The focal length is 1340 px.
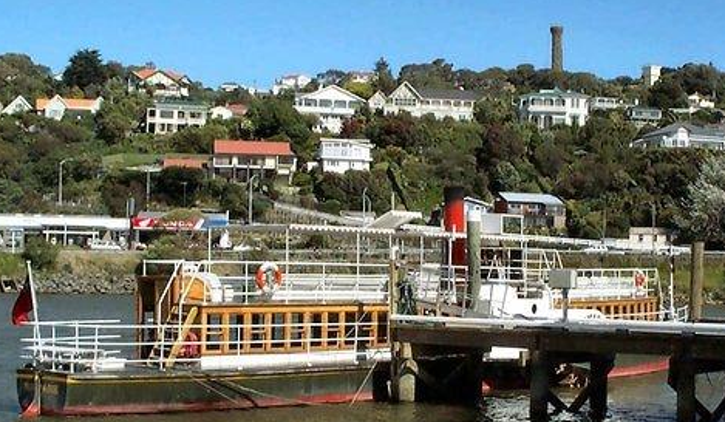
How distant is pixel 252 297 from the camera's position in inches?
1426

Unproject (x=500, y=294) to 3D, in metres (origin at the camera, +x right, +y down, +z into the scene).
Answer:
(4.12, 2.50, 39.99)

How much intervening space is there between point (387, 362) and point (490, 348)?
2974 millimetres

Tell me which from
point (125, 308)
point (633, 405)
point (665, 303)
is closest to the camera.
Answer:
point (633, 405)

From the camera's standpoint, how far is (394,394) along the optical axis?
36.0 meters

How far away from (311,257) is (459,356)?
41459 mm

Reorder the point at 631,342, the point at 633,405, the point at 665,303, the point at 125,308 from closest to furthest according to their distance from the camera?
the point at 631,342 < the point at 633,405 < the point at 665,303 < the point at 125,308

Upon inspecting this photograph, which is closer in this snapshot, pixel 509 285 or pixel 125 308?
pixel 509 285

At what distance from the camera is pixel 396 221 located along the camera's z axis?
40366mm

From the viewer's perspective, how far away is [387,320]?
1454 inches

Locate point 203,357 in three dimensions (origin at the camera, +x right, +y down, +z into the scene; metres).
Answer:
(-4.05, 3.73, 34.02)

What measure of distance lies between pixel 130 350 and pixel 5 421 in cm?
1700

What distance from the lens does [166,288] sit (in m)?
35.0

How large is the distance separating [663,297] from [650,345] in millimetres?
24508

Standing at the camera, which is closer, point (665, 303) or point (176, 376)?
point (176, 376)

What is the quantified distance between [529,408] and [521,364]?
11.8 ft

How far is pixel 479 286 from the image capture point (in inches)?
1520

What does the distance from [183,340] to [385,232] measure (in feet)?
21.8

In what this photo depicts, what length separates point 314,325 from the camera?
35.9m

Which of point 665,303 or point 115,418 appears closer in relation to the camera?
point 115,418

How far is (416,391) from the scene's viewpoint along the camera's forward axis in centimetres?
3636

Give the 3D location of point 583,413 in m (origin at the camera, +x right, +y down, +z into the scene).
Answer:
(5.94, 5.44, 35.87)

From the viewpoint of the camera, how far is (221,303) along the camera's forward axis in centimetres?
3460
